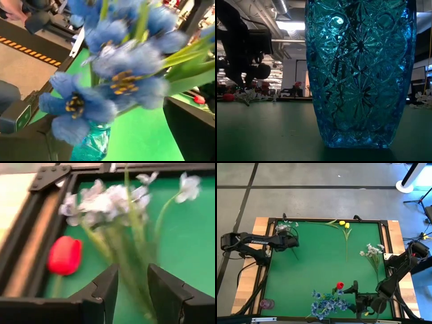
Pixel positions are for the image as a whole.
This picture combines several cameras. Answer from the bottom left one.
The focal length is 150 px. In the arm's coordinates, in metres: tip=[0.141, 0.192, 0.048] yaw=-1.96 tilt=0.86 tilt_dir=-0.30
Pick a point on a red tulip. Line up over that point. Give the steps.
Red tulip: pixel (64, 254)
Spot straight below the gripper: (130, 287)
Gap right in the image ≈ -0.074 m
Gap up in the image ≈ 0.036 m
Image right, in the arm's axes = (cos(yaw), sin(yaw)) = (cos(-1.96), sin(-1.96)) = (-0.379, -0.925)
Image up, in the arm's axes = (-sin(yaw), cos(yaw)) = (0.925, -0.379)
Move = gap right × image right + gap up × image up = -0.074 × (-0.379, -0.925) + 0.036 × (0.925, -0.379) = (0.061, 0.055) m
Goal = tip + move = (0.141, 0.192) + (0.061, 0.055) = (0.202, 0.247) m
Length of the move = √(0.061² + 0.055²) = 0.082 m
Lined up to begin with (within 0.02 m)? 0.082 ≥ 0.02, so no
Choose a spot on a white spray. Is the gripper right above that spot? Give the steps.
White spray: pixel (104, 205)
Spot straight below the gripper: (130, 287)
Gap right in the image ≈ -0.028 m
Gap up in the image ≈ 0.106 m
Image right, in the arm's axes = (cos(yaw), sin(yaw)) = (cos(-1.96), sin(-1.96)) = (-0.379, -0.925)
Image up, in the arm's axes = (-sin(yaw), cos(yaw)) = (0.925, -0.379)
Move = gap right × image right + gap up × image up = -0.028 × (-0.379, -0.925) + 0.106 × (0.925, -0.379) = (0.109, -0.014) m
Goal = tip + move = (0.141, 0.192) + (0.109, -0.014) = (0.250, 0.178) m
Length of the move = √(0.109² + (-0.014)²) = 0.110 m
Lined up (within 0.02 m)? 0.110 ≥ 0.02, so no
